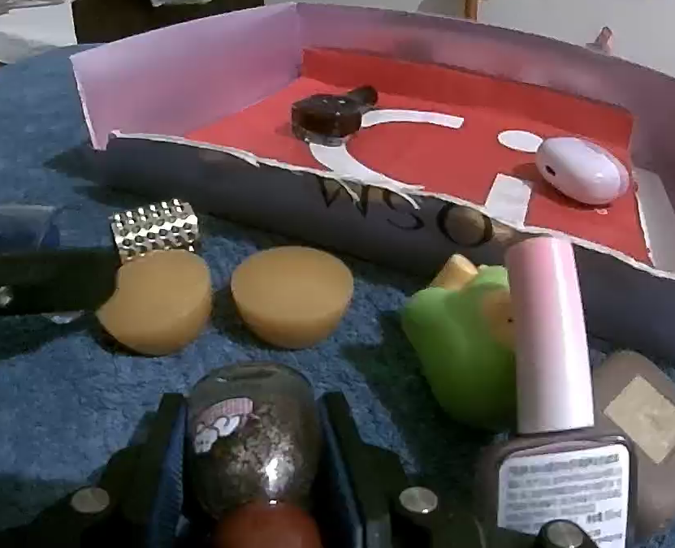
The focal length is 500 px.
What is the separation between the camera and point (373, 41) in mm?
350

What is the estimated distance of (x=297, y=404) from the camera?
0.102m

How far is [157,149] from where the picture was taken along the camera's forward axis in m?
0.184

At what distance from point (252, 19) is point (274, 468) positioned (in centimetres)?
31.0

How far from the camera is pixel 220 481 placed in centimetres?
8.7

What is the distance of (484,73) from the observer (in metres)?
0.328

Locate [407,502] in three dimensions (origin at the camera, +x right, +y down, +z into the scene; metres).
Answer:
(0.013, 0.038, 0.076)

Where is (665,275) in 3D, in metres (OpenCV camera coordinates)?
(0.103, 0.000, 0.130)

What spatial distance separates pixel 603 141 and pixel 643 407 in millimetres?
252

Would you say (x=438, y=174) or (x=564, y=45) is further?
(x=564, y=45)

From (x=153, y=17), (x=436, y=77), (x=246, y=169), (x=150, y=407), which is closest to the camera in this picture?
(x=150, y=407)

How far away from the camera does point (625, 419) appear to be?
0.366 ft

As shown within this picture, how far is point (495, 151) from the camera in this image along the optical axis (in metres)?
0.292

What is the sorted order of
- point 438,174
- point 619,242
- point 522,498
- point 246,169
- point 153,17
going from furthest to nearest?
1. point 153,17
2. point 438,174
3. point 619,242
4. point 246,169
5. point 522,498

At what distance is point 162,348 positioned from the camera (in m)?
0.138

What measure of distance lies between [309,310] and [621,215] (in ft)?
0.620

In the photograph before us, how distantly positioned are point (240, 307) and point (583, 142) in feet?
0.700

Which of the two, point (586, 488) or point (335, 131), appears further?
point (335, 131)

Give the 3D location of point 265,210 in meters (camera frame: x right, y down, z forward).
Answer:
(-0.028, -0.024, 0.190)

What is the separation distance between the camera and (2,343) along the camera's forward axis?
139mm

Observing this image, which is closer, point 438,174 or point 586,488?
point 586,488

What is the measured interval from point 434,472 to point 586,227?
0.514 ft

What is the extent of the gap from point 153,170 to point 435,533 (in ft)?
0.591
